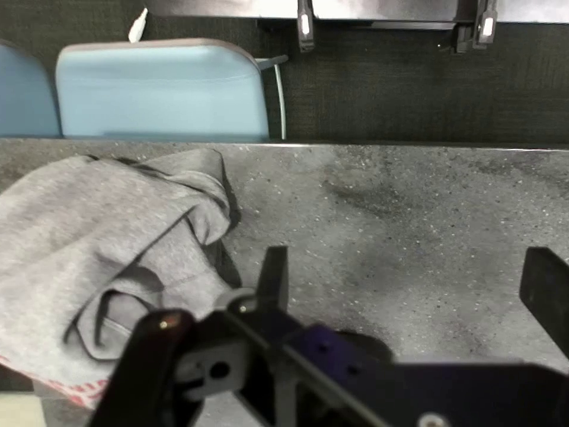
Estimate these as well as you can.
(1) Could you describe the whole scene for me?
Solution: A crumpled grey cloth with some red markings lies on the left of a speckled grey surface, with dark gripper parts along the bottom of the view. Beyond the surface's edge there are light blue chairs on a dark floor. A small white object lies on the floor near the chairs, and part of another piece of furniture or equipment shows at the top.
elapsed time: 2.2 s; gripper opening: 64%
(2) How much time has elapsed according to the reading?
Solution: The elapsed time is 2.2 s.
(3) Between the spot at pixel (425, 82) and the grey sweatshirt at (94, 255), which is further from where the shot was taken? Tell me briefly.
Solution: The spot at pixel (425, 82), I'd say.
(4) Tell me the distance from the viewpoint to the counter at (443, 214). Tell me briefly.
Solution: Approximately 52.7 centimeters.
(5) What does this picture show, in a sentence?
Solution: It shows a robot gripper's view of a grey surface with a crumpled grey cloth on it and light blue chairs beyond its edge.
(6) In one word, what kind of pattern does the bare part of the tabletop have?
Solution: Speckled
